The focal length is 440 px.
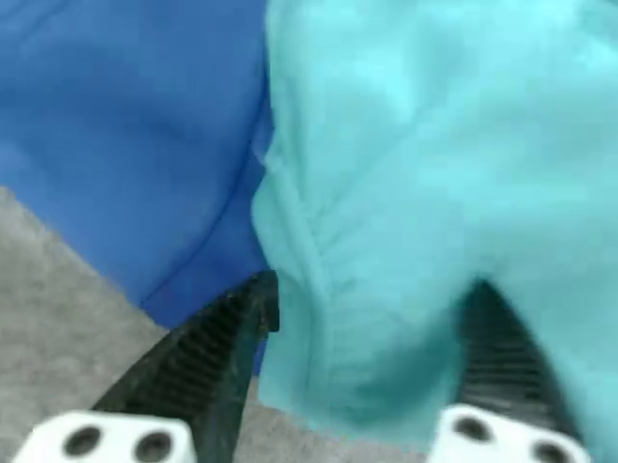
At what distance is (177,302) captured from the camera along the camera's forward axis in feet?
0.57

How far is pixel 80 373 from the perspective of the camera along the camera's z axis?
0.620 ft

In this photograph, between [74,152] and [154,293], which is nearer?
[74,152]

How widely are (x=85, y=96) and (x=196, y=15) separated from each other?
4.6 centimetres

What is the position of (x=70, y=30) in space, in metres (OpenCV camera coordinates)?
(-0.072, -0.061, 0.136)

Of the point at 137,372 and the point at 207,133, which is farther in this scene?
the point at 207,133

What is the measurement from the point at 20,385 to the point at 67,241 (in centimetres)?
7.8

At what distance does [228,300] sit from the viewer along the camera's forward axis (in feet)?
0.39

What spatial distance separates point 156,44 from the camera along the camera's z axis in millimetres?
135

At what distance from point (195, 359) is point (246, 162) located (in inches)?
2.89

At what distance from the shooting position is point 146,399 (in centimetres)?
8.4

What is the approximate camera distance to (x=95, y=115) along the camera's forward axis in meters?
0.15

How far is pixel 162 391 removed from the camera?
0.09 metres

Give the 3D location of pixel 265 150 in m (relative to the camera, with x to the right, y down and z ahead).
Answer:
(-0.013, -0.025, 0.144)

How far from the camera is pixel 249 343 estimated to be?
0.11 metres

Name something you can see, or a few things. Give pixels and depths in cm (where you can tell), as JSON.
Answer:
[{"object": "teal shirt", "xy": [435, 145]}, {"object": "blue shirt", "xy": [126, 125], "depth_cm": 14.7}]

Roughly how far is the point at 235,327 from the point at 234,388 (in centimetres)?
1.5

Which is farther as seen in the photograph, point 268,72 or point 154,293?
point 154,293
